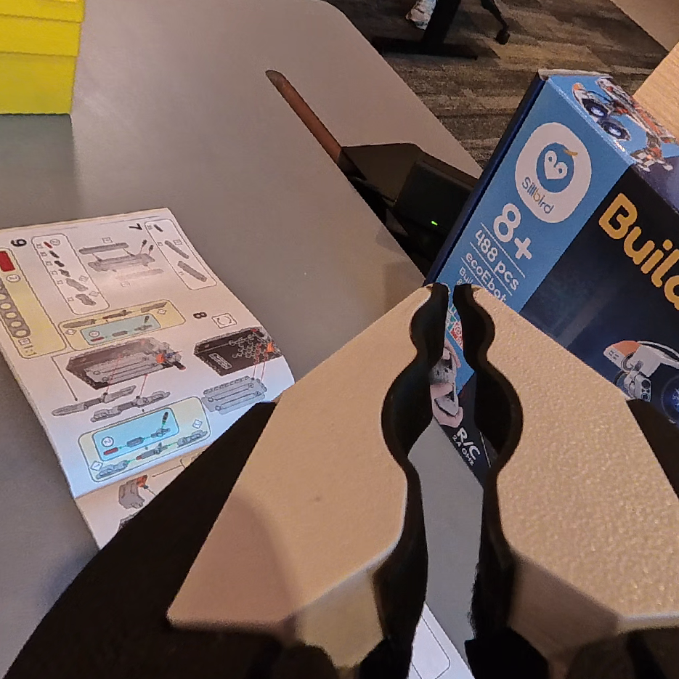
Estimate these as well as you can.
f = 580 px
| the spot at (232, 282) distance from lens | 42.9 cm. |
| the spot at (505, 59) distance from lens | 276.2 cm. |
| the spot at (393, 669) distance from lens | 29.1 cm. |
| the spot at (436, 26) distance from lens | 235.0 cm. |
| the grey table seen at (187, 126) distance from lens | 51.8 cm. |
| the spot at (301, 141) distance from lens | 55.6 cm. |
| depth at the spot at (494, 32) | 291.7 cm. |
